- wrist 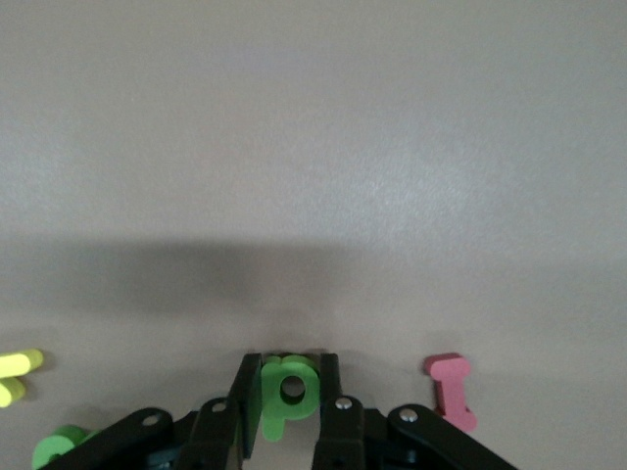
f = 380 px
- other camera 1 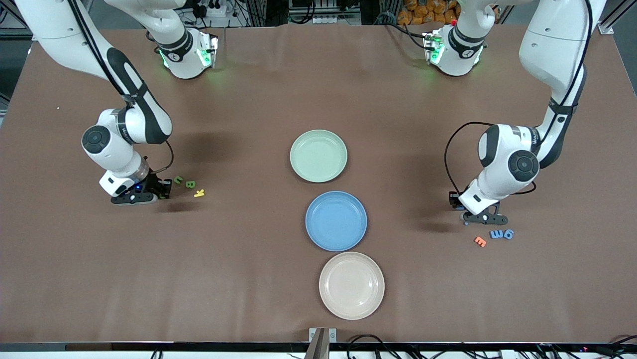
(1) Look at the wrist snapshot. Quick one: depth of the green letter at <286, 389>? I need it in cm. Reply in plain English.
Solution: Seen from the camera, the green letter at <286, 389> lies at a depth of 16.4 cm.
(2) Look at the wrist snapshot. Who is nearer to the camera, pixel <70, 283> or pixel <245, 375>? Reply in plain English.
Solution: Comparing pixel <70, 283> and pixel <245, 375>, the smaller distance from the camera belongs to pixel <245, 375>.
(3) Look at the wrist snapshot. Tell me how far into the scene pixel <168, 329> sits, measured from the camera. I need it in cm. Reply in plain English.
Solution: Pixel <168, 329> has a depth from the camera of 16.2 cm.
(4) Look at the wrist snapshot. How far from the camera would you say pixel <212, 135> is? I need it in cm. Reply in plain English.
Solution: Along the camera's viewing axis, pixel <212, 135> is 16.1 cm out.
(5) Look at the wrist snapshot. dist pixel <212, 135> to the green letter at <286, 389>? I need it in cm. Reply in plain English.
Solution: The green letter at <286, 389> lies at a distance from pixel <212, 135> of about 11.4 cm.
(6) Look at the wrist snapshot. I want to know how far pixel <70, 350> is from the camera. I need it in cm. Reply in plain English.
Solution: Relative to the camera, pixel <70, 350> sits at a depth of 16.1 cm.
